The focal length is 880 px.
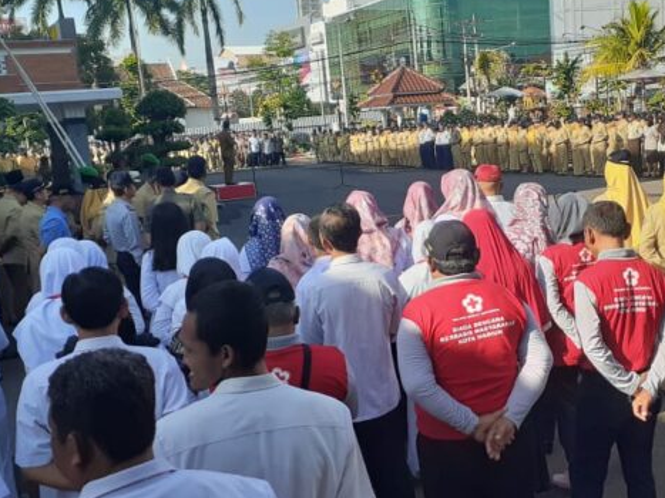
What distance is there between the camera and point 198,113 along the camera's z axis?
61123 millimetres

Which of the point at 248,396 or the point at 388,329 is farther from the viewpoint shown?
the point at 388,329

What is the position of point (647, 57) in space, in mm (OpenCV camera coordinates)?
(11692, -7150, 32085)

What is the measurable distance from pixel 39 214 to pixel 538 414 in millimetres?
6468

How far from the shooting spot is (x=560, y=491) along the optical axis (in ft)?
16.4

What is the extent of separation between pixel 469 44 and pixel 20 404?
76.0 metres

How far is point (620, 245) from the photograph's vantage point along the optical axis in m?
3.91

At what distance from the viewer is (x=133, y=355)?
78.4 inches

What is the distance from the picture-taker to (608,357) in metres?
3.69

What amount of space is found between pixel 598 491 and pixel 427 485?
0.88 metres

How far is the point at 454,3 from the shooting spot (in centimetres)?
7730

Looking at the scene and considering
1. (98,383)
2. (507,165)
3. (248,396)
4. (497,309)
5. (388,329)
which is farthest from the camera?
(507,165)

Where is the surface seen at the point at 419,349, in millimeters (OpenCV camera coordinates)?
(324, 375, 3275)

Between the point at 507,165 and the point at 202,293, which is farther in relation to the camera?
the point at 507,165

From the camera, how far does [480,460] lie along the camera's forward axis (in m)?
3.32

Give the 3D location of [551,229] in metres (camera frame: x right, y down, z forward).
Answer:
(1.36, -0.12, 5.37)

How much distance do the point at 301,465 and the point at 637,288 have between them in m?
2.04

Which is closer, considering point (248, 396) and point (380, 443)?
point (248, 396)

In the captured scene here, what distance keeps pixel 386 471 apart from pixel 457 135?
80.6 feet

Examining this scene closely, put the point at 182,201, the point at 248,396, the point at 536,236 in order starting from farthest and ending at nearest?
1. the point at 182,201
2. the point at 536,236
3. the point at 248,396

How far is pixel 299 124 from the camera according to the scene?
58002 millimetres

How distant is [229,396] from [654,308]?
7.26 ft

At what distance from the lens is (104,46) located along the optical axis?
37.5 m
